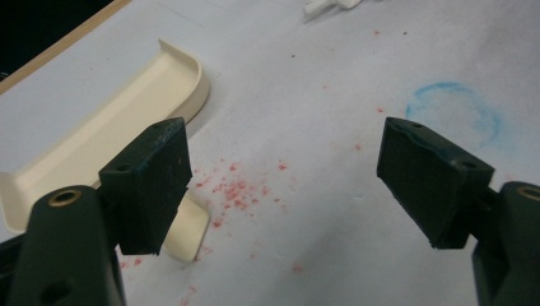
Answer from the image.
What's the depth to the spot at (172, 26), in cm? approximately 29.4 cm
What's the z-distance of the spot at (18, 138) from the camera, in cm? approximately 26.7 cm
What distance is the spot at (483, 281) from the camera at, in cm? approximately 6.6 cm
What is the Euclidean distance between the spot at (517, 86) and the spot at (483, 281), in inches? approximately 5.5 in
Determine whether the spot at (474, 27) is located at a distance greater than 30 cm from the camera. nope
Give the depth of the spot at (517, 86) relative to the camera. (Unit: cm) approximately 15.2 cm
